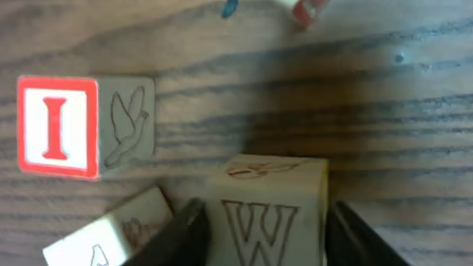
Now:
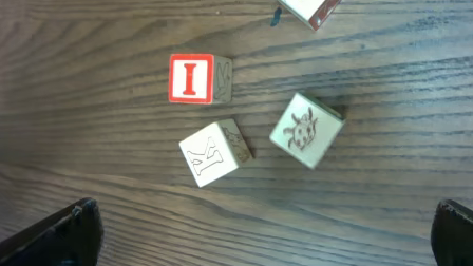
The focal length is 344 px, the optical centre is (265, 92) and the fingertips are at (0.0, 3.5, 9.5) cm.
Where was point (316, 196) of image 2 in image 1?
out of view
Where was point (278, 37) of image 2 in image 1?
[236, 38]
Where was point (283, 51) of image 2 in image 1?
[246, 65]
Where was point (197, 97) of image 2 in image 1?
[70, 165]
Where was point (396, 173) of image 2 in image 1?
out of view
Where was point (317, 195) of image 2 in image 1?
out of view
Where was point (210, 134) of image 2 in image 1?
[97, 240]
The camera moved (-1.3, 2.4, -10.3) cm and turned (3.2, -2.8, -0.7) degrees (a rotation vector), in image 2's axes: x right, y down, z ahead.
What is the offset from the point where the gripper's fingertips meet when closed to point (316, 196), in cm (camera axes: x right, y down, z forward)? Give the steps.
In image 1: out of view, so can't triangulate
Estimated depth ≈ 21.4 cm
Right of the camera = (x - centre x) · depth / focal length = (316 - 265) · 21.4 / 344 = 3.2 cm
Down from the camera = (y - centre y) · depth / focal length = (196 - 92) · 21.4 / 344 = 6.5 cm
Offset = (right, down, depth) - fingertips = (3.2, 6.5, 21.4) - (0.0, 3.5, 9.5) = (3.2, 3.0, 11.9) cm
Would closing now pinch that exact spot? no
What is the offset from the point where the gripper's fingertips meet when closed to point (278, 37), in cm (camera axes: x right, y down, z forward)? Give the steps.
In image 1: (236, 38)
Lens distortion: small
With the camera's turn undone = (236, 38) rotated by (-3.2, 2.8, 0.7) degrees = (254, 57)
Shift in x = 254 - 278 = -24 px
Pixels from centre = 254 - 265 = -11 px
Depth = (focal length · move right - pixels from centre · move ahead) / shift = (344 · (-1.3) - (-11) · (-10.3)) / (-24) = (-447.2 - 113.3) / (-24) = -560.5 / (-24) = 23.4 cm
Right of the camera = (x - centre x) · depth / focal length = (278 - 265) · 23.4 / 344 = 0.9 cm
Down from the camera = (y - centre y) · depth / focal length = (37 - 92) · 23.4 / 344 = -3.7 cm
Offset = (right, down, depth) - fingertips = (0.9, -3.7, 23.4) - (0.0, 3.5, 9.5) = (0.9, -7.2, 13.9) cm
Would closing now pinch that exact spot? no
